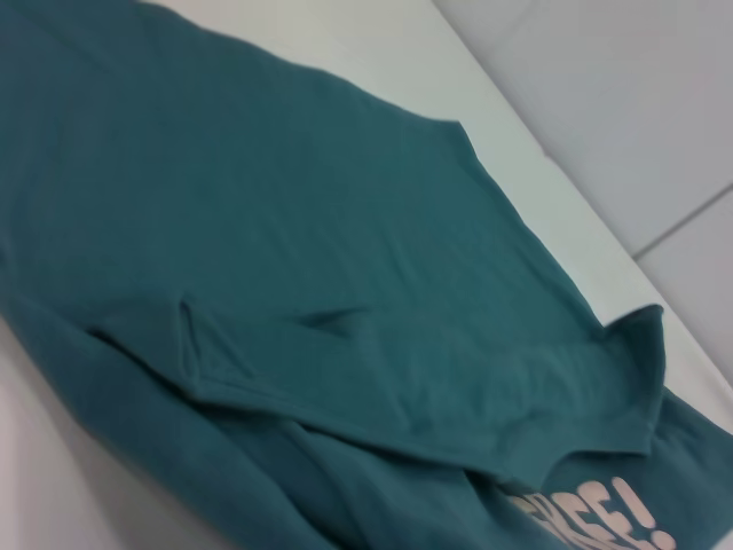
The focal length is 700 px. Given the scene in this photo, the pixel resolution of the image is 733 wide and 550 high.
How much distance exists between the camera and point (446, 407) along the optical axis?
0.366 m

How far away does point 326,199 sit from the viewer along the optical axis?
1.416 feet

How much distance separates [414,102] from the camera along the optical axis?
0.697 metres

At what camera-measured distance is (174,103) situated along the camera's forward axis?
1.257 feet

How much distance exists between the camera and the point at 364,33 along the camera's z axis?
73.4cm

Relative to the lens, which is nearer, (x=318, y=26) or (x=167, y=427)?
(x=167, y=427)

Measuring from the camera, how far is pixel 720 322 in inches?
33.44

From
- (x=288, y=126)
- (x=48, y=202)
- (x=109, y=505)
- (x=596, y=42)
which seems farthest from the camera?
(x=596, y=42)

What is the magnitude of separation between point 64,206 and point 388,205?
25.2cm

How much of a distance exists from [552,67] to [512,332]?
0.618 metres

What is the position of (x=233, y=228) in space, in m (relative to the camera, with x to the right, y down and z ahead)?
(-0.062, -0.025, 0.345)

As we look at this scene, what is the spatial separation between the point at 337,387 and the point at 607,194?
0.721 meters

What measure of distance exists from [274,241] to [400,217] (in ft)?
0.484

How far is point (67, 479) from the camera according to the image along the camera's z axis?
22.0cm

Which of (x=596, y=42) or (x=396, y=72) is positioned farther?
(x=596, y=42)

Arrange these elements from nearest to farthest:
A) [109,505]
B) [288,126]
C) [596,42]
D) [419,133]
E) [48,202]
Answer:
[109,505] → [48,202] → [288,126] → [419,133] → [596,42]

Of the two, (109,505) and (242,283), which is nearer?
(109,505)

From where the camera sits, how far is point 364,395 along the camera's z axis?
1.064 feet

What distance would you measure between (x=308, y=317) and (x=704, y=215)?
0.693 metres

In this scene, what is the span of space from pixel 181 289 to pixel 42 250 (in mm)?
55

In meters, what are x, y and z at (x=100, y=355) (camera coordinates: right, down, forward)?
(-0.090, 0.026, 0.245)

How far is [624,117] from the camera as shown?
0.918m

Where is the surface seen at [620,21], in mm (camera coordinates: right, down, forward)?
(342, -340, 925)
